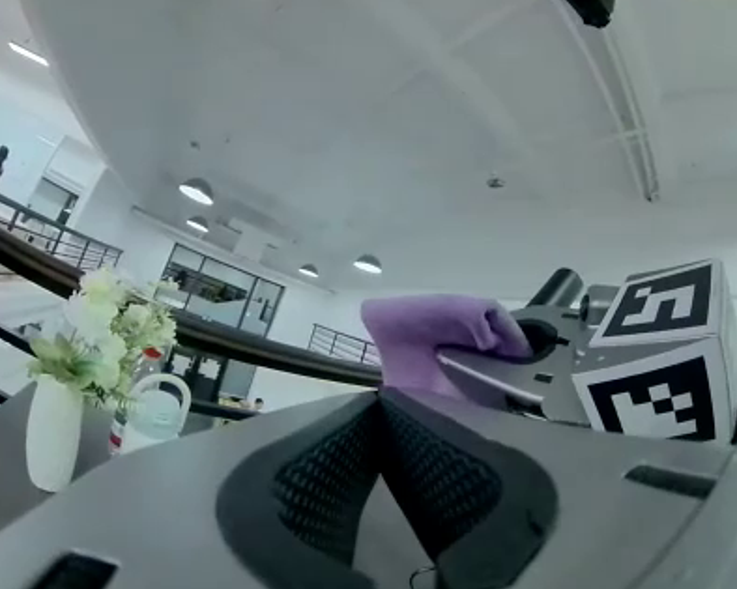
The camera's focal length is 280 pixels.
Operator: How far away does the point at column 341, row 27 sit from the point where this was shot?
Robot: 73.6 in
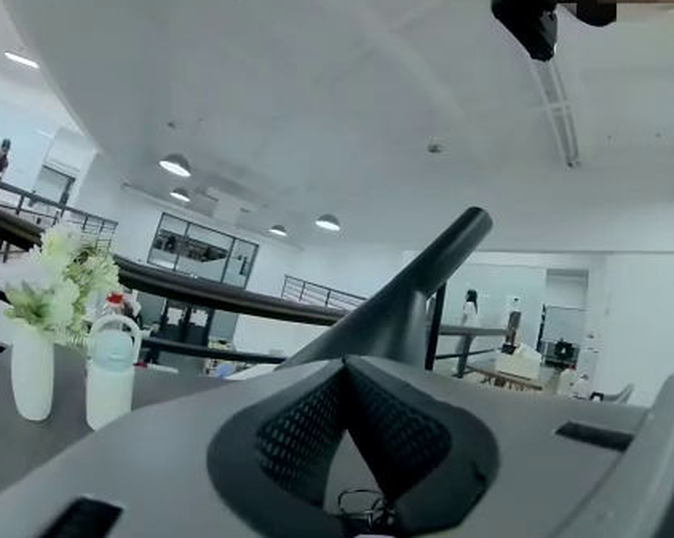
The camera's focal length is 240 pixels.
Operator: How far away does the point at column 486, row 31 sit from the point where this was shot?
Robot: 53.0 in
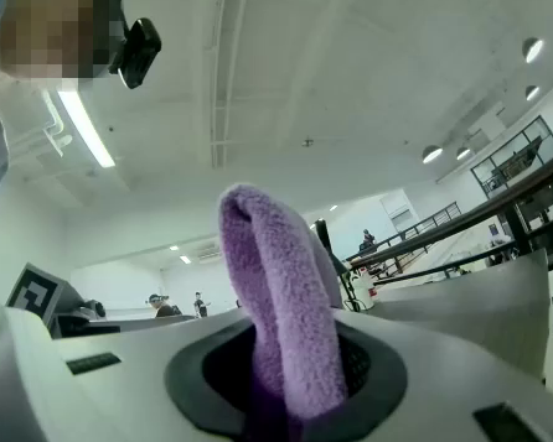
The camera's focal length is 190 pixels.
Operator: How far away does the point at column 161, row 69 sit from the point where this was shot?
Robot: 62.0 in
